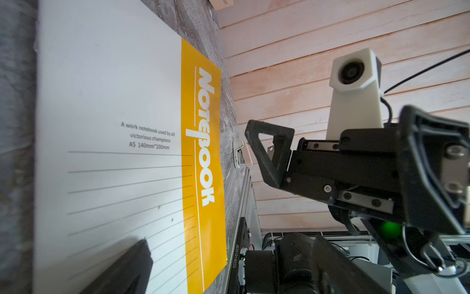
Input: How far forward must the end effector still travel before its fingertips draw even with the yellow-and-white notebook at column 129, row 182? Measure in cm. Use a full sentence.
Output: The approach depth from the fingertips to the yellow-and-white notebook at column 129, row 182 is about 1.9 cm.
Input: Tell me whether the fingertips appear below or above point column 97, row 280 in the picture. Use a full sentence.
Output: The fingertips appear above point column 97, row 280 in the picture.
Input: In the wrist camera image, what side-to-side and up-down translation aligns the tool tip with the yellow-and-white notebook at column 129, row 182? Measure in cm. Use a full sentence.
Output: In the plane at right angles to the fingers, the tool must move to align with the yellow-and-white notebook at column 129, row 182 by 6.1 cm to the left and 2.7 cm up.
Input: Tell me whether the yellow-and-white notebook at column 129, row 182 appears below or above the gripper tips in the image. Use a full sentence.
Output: In the image, the yellow-and-white notebook at column 129, row 182 is above the gripper tips.
